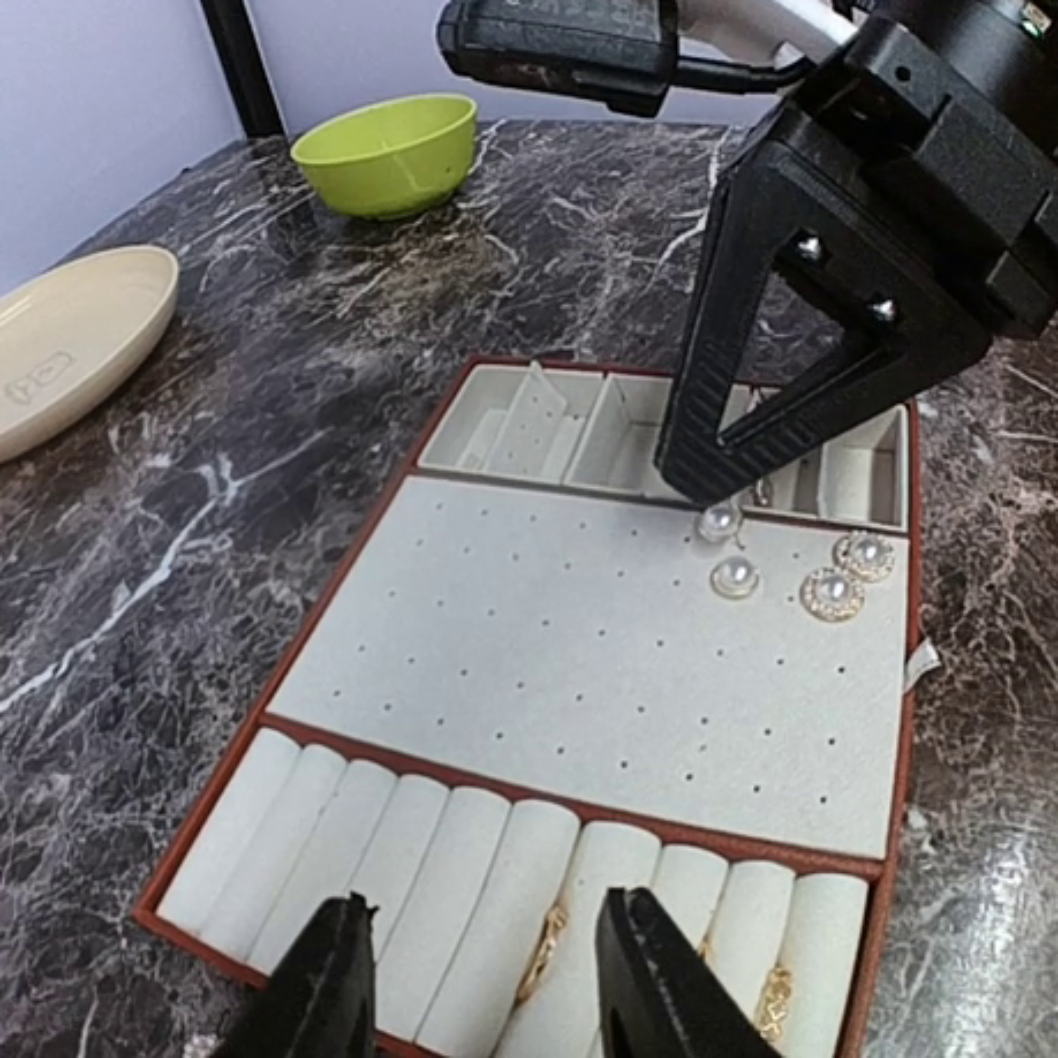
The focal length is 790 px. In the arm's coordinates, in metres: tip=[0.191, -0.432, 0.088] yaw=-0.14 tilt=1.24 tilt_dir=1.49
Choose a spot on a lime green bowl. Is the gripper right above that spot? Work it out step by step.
Lime green bowl: at (388, 160)
Spot straight below the gripper: (536, 999)
Error right in the image ≈ -0.051 m
Error up in the image ≈ 0.383 m
Image right, in the arm's axes = (cos(yaw), sin(yaw)) = (cos(-0.14), sin(-0.14)) = (0.990, -0.140)
Image up, in the arm's axes = (-sin(yaw), cos(yaw)) = (0.140, 0.990)
Move = error right × image right + error up × image up = -0.051 × (0.990, -0.140) + 0.383 × (0.140, 0.990) = (0.003, 0.386) m
Goal = tip + move = (0.191, -0.432) + (0.003, 0.386) = (0.194, -0.046) m
Length of the move = √(0.003² + 0.386²) = 0.386 m
Lined up (within 0.02 m)? 0.386 ≥ 0.02, so no
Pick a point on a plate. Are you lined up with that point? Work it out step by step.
Plate: at (51, 349)
Spot straight below the gripper: (536, 999)
Error right in the image ≈ -0.268 m
Error up in the image ≈ 0.340 m
Image right, in the arm's axes = (cos(yaw), sin(yaw)) = (cos(-0.14), sin(-0.14)) = (0.990, -0.140)
Image up, in the arm's axes = (-sin(yaw), cos(yaw)) = (0.140, 0.990)
Move = error right × image right + error up × image up = -0.268 × (0.990, -0.140) + 0.340 × (0.140, 0.990) = (-0.218, 0.374) m
Goal = tip + move = (0.191, -0.432) + (-0.218, 0.374) = (-0.027, -0.058) m
Length of the move = √((-0.218)² + 0.374²) = 0.433 m
Lined up (within 0.02 m)? 0.433 ≥ 0.02, so no
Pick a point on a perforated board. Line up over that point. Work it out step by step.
Perforated board: at (526, 637)
Spot straight below the gripper: (536, 999)
Error right in the image ≈ 0.001 m
Error up in the image ≈ 0.088 m
Image right, in the arm's axes = (cos(yaw), sin(yaw)) = (cos(-0.14), sin(-0.14)) = (0.990, -0.140)
Image up, in the arm's axes = (-sin(yaw), cos(yaw)) = (0.140, 0.990)
Move = error right × image right + error up × image up = 0.001 × (0.990, -0.140) + 0.088 × (0.140, 0.990) = (0.013, 0.087) m
Goal = tip + move = (0.191, -0.432) + (0.013, 0.087) = (0.204, -0.345) m
Length of the move = √(0.013² + 0.087²) = 0.088 m
Lined up to begin with (within 0.02 m)? 0.088 ≥ 0.02, so no
